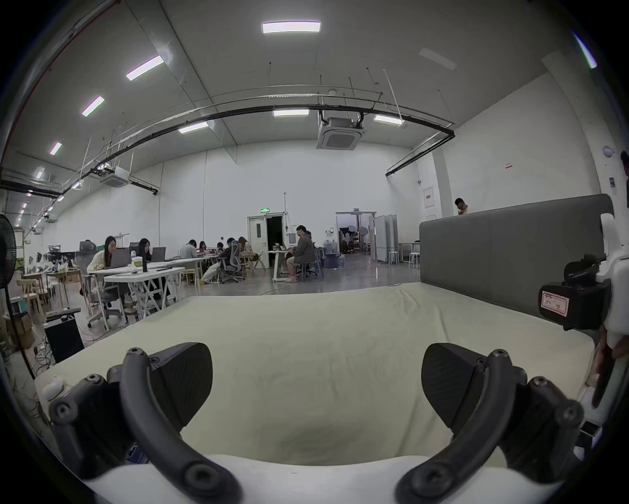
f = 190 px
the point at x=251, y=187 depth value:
6.9 m.
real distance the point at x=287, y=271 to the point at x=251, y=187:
4.2 m.
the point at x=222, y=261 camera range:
4.3 m.
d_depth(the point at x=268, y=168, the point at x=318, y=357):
6.4 m.
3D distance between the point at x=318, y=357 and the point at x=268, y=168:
7.7 m.
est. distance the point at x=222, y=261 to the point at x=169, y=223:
4.8 m.
